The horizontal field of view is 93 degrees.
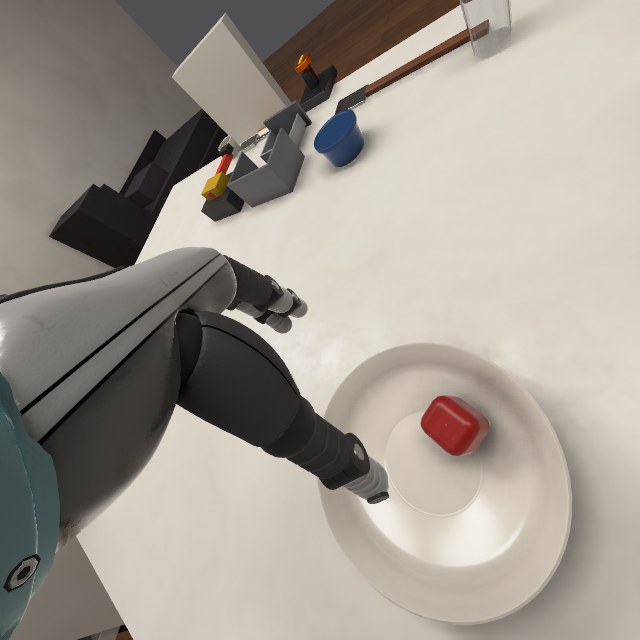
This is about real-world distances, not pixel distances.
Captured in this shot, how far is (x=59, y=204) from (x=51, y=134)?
0.606 metres

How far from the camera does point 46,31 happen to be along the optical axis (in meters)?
2.630

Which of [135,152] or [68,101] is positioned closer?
[68,101]

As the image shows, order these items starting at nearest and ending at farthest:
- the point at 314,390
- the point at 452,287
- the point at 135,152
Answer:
1. the point at 452,287
2. the point at 314,390
3. the point at 135,152

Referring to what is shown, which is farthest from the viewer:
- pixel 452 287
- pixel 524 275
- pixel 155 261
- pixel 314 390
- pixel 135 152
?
pixel 135 152

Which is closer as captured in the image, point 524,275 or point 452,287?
point 524,275

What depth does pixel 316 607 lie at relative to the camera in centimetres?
34.6

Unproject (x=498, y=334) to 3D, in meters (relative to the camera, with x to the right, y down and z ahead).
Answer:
(0.205, 0.017, 0.344)

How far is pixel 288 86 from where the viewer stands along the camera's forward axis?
334.8cm

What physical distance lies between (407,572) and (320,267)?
0.457m

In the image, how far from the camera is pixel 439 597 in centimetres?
25.5

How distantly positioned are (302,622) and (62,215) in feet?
11.296

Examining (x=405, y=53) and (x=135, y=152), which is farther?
(x=135, y=152)

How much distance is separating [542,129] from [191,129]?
3138 mm

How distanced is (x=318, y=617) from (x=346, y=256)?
501mm

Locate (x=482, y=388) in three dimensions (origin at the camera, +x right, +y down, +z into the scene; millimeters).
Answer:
(170, 72, 313)

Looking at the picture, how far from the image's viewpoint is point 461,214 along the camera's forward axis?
17.18 inches

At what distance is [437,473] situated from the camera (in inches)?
12.61

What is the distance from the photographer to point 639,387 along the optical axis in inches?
10.27

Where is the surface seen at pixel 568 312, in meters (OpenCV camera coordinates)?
(0.259, -0.008, 0.313)

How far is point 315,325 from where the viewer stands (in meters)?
0.525

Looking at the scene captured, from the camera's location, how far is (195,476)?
0.558 meters

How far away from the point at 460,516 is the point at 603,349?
21.1 centimetres
